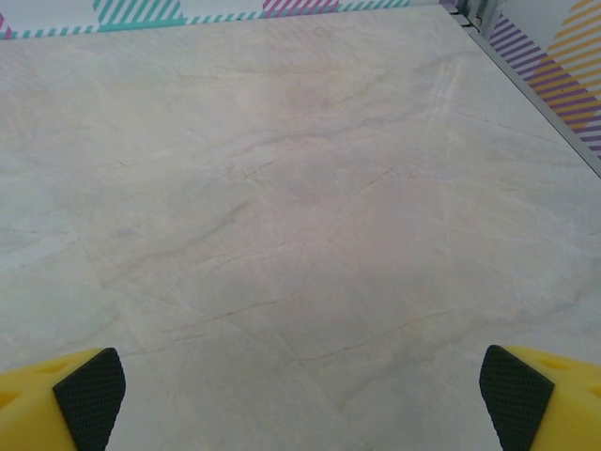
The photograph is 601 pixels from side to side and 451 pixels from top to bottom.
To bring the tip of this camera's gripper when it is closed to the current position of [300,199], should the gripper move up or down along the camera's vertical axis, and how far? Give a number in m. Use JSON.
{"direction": "up", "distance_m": 0.052}

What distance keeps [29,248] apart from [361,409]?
0.203 metres

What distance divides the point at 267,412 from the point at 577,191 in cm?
24.0

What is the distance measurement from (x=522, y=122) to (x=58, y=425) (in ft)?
1.085

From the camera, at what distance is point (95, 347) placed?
0.596ft

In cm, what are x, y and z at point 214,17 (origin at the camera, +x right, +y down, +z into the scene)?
(-8.7, -22.4, 39.2)

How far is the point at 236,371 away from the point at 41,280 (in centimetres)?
12.1

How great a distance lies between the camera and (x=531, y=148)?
267mm

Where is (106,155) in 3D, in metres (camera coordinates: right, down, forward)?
(-0.134, -0.050, 0.258)

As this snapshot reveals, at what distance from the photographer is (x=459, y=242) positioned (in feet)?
0.715

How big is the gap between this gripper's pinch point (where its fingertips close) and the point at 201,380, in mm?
97

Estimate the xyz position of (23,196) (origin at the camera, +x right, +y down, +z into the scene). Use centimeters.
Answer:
(-17.5, -1.9, 23.5)

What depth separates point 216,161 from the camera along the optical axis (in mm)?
256

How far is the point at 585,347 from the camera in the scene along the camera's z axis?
18.2 centimetres

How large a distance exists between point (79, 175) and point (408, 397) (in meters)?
0.241

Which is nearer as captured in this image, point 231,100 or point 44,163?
point 44,163

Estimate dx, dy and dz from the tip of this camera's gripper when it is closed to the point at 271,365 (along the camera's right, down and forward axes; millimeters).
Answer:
(-13, 31, 83)

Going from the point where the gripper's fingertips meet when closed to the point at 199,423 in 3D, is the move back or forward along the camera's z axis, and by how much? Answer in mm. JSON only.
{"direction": "forward", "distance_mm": 68}

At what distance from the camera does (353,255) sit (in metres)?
0.212

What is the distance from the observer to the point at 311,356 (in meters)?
0.178

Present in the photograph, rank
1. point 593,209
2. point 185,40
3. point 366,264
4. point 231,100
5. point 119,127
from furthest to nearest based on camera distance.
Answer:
1. point 185,40
2. point 231,100
3. point 119,127
4. point 593,209
5. point 366,264

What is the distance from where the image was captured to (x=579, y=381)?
69mm

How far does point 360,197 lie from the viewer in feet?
0.781

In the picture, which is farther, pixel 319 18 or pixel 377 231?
pixel 319 18

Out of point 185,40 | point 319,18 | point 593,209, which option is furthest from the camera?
point 319,18

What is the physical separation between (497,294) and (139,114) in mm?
276

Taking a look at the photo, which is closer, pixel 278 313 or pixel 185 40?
pixel 278 313
